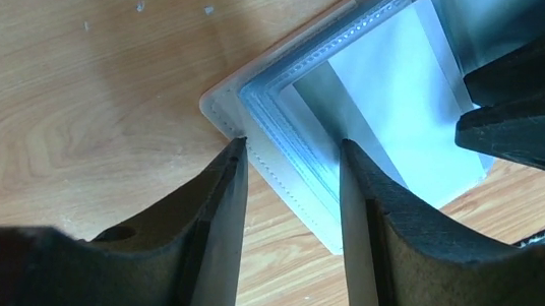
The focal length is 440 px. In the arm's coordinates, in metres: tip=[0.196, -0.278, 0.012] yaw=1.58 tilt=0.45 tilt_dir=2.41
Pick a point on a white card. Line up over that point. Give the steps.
White card: pixel (398, 92)
Spot straight below the gripper: (293, 146)
Offset right in the image ~ 0.035 m
Offset up in the image ~ 0.018 m
Image right, in the arm's axes = (cos(yaw), sin(yaw)) = (cos(1.58), sin(1.58)) = (-0.009, 1.000)
Image up, in the arm's axes = (-sin(yaw), cos(yaw)) = (-1.000, -0.009)
Move = offset right * image right + offset up * image up = 0.035 * (-0.009, 1.000) + 0.018 * (-1.000, -0.009) = (-0.018, 0.035) m
Target = tip + move = (0.196, -0.278) + (-0.018, 0.035) = (0.178, -0.243) m
Length of the move = sqrt((-0.018)**2 + 0.035**2) = 0.039 m
Lined up before the move (within 0.02 m)? 0.039 >= 0.02, so no
